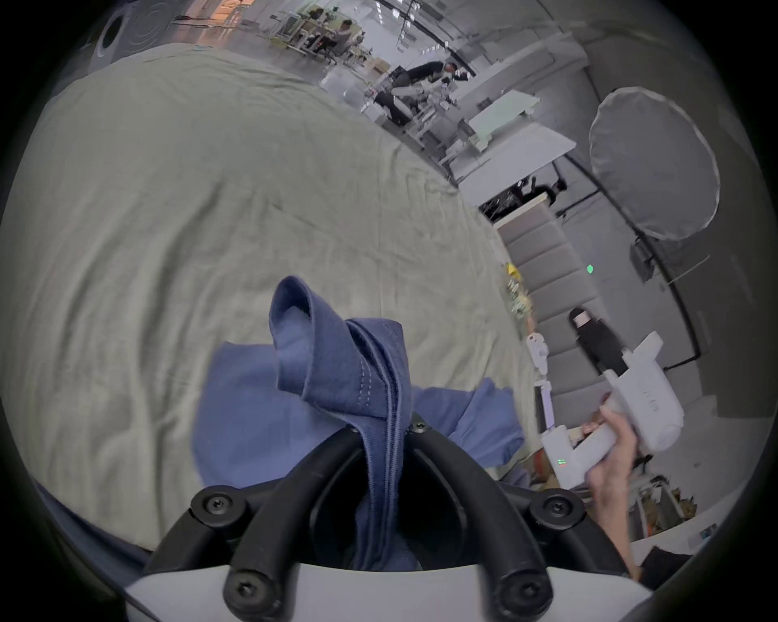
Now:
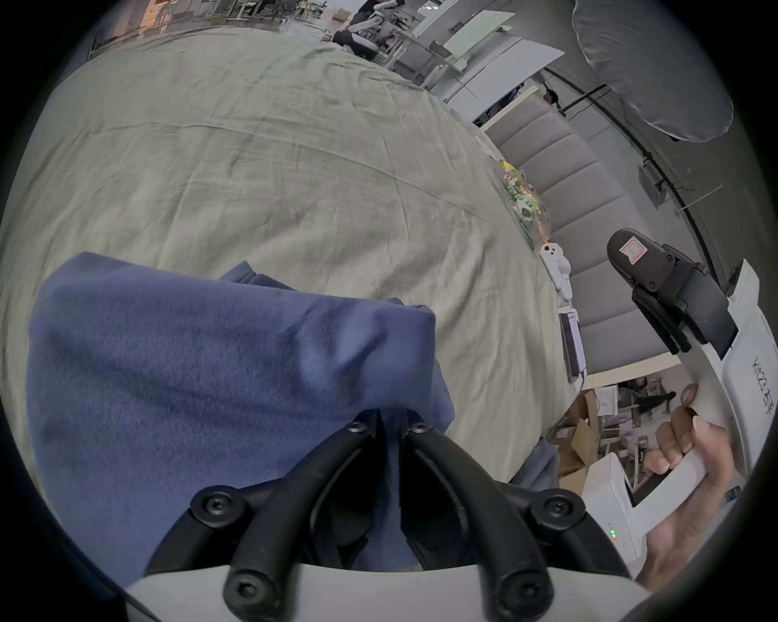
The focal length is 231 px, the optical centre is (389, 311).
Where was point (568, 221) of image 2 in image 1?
[551, 315]
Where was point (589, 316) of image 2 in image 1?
[560, 387]
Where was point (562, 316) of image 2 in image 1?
[536, 388]
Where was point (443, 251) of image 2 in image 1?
[474, 351]
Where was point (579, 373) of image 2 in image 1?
[546, 429]
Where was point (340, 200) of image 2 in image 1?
[437, 324]
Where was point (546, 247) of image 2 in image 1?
[531, 336]
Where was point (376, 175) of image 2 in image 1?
[447, 303]
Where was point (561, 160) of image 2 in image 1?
[553, 264]
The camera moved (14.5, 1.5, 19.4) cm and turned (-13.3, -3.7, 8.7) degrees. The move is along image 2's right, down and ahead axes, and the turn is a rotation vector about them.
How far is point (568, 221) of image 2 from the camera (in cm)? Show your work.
Match in image 1: (551, 315)
Lens distortion: too large to triangulate
Depth by eye ≈ 57.7 cm
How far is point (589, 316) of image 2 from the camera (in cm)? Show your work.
Match in image 1: (560, 387)
Lens distortion: too large to triangulate
Depth by eye ≈ 53.3 cm
